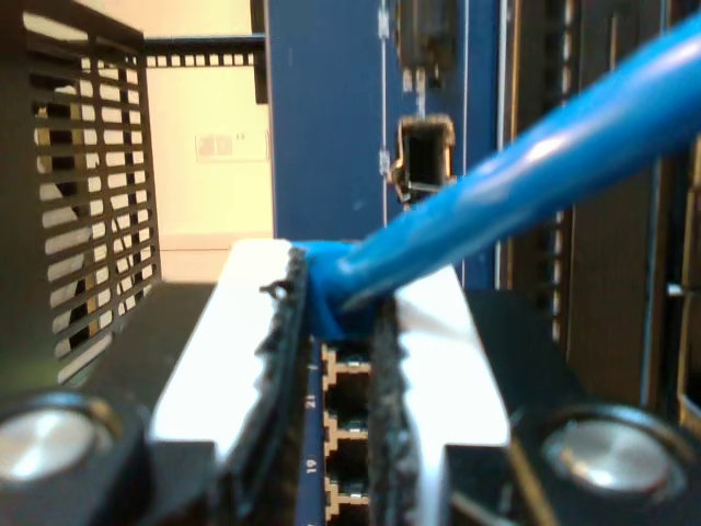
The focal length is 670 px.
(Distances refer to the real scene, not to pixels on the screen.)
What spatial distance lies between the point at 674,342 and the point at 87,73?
0.391 meters

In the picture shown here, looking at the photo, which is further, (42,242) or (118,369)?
(42,242)

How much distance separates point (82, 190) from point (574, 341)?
35.5cm

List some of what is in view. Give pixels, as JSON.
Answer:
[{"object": "bright blue cable", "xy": [526, 164]}]

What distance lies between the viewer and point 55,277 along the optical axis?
372 millimetres

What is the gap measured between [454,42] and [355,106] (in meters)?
0.022

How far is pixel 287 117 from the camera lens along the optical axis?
0.132m

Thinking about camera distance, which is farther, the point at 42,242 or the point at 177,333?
the point at 42,242

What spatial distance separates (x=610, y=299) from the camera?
128 millimetres

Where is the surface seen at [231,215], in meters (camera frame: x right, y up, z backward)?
(-0.542, 0.194, -2.854)

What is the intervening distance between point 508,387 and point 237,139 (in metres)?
2.709

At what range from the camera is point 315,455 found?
0.145 meters

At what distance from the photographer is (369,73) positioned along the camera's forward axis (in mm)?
130

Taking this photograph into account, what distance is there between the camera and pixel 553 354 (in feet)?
0.263

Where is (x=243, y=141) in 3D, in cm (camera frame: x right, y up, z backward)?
(-46.3, 47.9, -269.8)

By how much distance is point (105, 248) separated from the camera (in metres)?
0.444

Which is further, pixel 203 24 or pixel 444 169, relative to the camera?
pixel 203 24

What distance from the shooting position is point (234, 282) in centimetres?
9.6
